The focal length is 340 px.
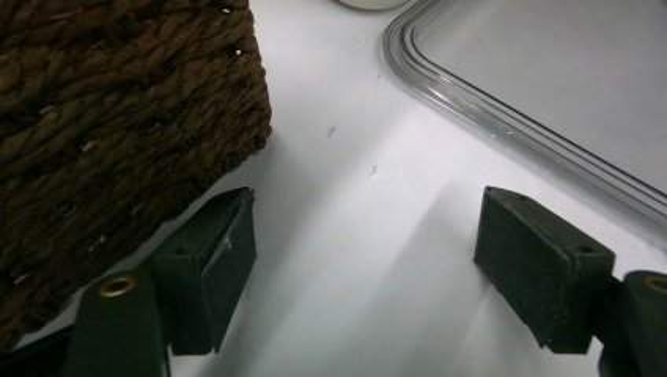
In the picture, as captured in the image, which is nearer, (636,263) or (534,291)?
(534,291)

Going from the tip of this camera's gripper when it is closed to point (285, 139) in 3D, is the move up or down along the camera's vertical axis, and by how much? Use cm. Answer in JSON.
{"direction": "up", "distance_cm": 2.5}

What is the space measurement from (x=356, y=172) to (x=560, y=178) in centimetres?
7.0

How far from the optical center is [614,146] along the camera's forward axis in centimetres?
12.3

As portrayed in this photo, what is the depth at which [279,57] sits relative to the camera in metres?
0.144

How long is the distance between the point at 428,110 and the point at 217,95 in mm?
79

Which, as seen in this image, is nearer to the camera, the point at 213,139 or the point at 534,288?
the point at 534,288

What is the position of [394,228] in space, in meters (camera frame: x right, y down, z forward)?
(0.019, 0.013, 0.107)

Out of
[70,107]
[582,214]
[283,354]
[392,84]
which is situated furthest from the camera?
[392,84]

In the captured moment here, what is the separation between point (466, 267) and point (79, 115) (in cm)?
10.3

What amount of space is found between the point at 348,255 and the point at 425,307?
0.085 ft

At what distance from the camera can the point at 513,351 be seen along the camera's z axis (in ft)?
0.294

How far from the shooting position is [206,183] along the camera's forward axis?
10.6 centimetres

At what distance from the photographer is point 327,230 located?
0.348 ft

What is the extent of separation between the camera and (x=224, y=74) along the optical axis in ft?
0.288

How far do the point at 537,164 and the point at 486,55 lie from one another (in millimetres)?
57

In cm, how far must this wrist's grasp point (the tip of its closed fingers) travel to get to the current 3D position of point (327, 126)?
3.5

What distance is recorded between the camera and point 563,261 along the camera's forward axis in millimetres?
62

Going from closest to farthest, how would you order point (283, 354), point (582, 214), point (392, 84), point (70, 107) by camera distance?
1. point (70, 107)
2. point (283, 354)
3. point (582, 214)
4. point (392, 84)

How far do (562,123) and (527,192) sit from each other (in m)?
0.037

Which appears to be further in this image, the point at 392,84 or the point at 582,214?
the point at 392,84

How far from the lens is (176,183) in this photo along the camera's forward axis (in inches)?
3.75

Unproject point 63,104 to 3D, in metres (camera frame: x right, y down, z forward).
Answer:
(-0.051, -0.016, 0.064)

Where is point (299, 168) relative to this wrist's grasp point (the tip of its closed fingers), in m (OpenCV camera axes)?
(-0.021, -0.014, 0.003)

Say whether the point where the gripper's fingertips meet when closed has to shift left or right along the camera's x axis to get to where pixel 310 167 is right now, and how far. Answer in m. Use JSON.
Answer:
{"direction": "left", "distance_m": 0.018}

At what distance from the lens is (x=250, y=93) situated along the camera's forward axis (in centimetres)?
9.9

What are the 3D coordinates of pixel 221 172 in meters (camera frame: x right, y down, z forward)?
(-0.036, -0.005, 0.108)
